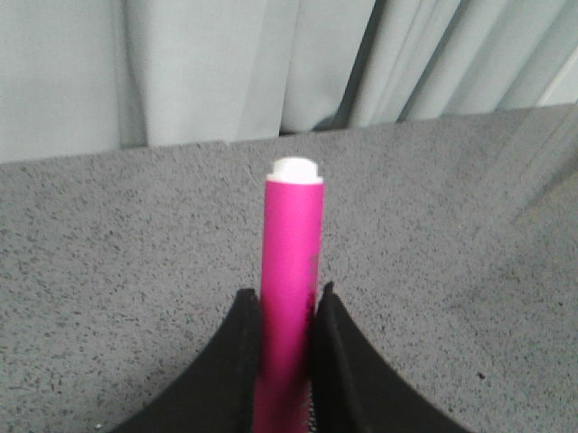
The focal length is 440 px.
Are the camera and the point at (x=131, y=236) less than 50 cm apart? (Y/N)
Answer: Y
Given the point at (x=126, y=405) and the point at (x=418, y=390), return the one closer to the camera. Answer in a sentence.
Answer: That would be the point at (x=126, y=405).
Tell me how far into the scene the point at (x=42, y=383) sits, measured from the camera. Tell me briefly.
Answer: Roughly 21.5 cm.
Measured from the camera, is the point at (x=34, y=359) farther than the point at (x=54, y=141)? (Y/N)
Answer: N
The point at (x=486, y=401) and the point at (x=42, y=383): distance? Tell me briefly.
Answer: approx 24.8 cm
